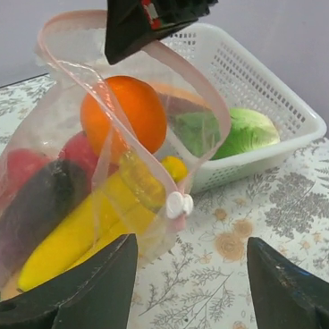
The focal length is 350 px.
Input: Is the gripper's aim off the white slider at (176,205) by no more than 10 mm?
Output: No.
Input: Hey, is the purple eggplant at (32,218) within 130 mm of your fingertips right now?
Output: No.
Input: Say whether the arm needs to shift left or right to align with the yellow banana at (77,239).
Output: left
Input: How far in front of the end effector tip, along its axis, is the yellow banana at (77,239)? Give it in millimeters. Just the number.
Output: 77
